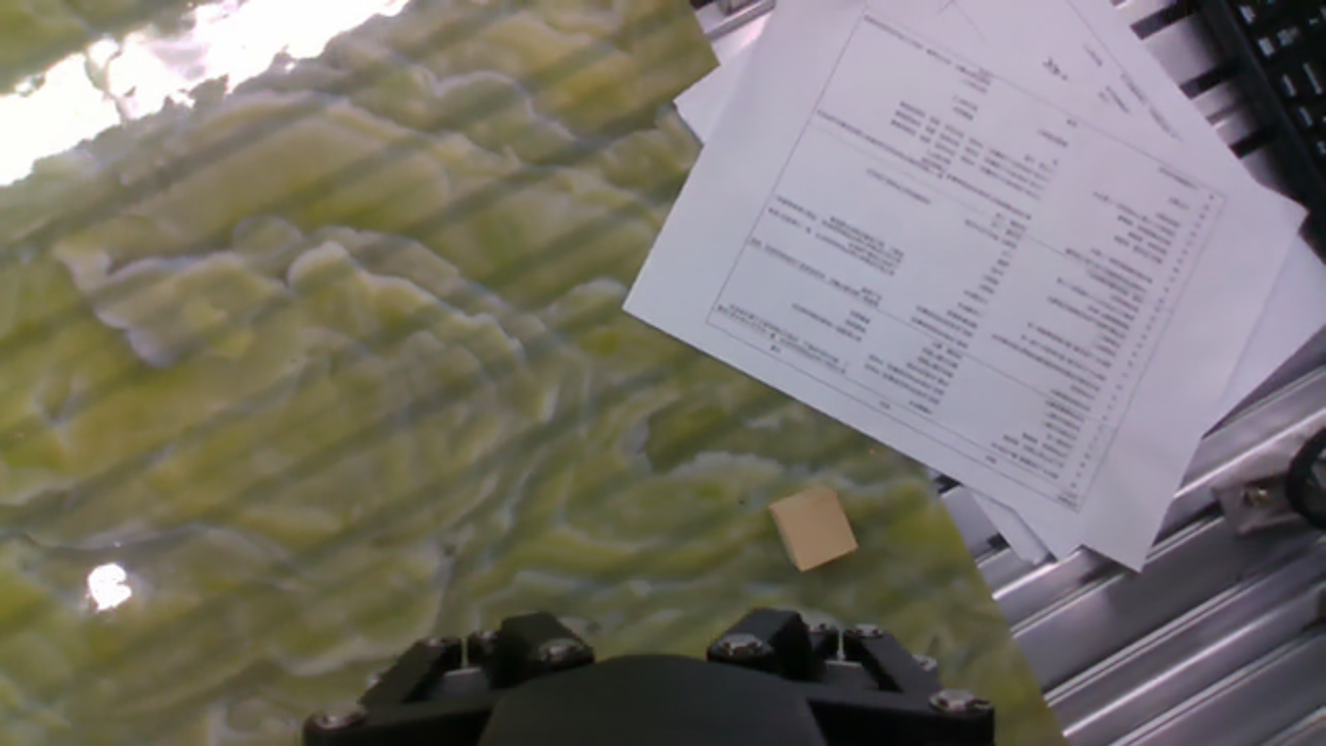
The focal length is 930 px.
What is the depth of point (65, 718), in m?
0.45
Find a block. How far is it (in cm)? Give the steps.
Position in the image: (817, 537)
Edge pixels: (800, 494), (826, 559)
Span in the image = √((826 - 800)² + (559 - 494)²) = 70 px
Real span ≈ 3.4 cm
Depth = focal length × real span / span in the image = 930 × 3.4 / 70 = 45.2 cm
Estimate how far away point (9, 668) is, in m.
0.45
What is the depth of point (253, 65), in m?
0.47
